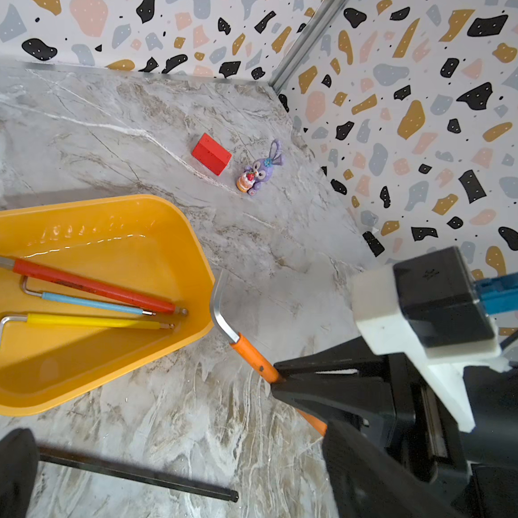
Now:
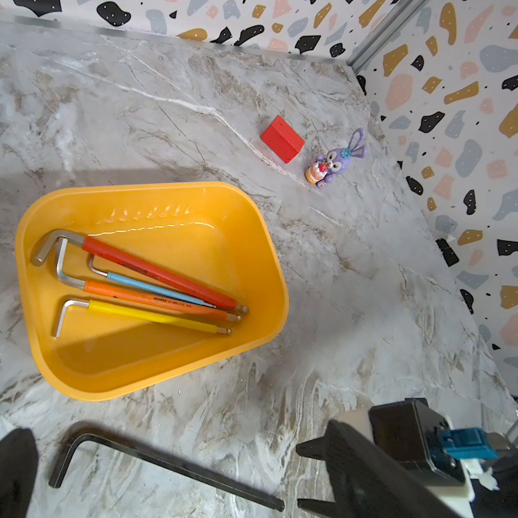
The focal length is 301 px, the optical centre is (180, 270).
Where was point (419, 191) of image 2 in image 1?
[344, 191]
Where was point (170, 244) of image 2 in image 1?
[108, 258]
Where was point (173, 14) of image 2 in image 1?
[98, 48]
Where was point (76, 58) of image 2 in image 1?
[2, 92]
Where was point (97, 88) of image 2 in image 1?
[25, 118]
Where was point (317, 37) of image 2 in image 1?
[238, 63]
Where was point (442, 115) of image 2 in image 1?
[352, 124]
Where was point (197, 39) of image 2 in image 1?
[125, 68]
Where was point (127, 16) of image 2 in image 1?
[53, 51]
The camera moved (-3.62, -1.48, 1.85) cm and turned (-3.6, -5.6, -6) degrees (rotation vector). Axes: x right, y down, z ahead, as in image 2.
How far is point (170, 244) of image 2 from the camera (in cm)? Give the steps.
Same point in image 1: (108, 258)
Lens distortion: small
Corrected for the turn = (108, 258) rotated by (3.6, 5.6, 6) degrees = (141, 234)
Parallax in x = 141 - 170 = -29 px
Pixels from centre = 141 - 180 = -39 px
Depth = (focal length * move right - pixels from centre * move ahead) / parallax = (301 * (-3.62) - (-39) * 1.85) / (-29) = (-1089.62 - (-72.15)) / (-29) = -1017.47 / (-29) = 35.1 cm
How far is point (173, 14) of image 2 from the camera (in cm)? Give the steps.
Same point in image 1: (98, 48)
Lens distortion: small, but non-square pixels can throw off triangulation
Estimated depth: about 44.8 cm
